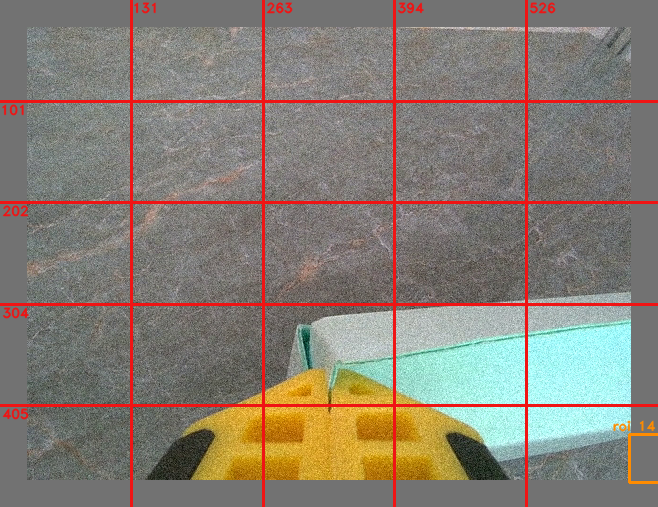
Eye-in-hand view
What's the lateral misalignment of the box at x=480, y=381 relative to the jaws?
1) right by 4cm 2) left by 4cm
1
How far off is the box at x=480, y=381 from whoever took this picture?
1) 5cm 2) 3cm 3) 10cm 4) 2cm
3
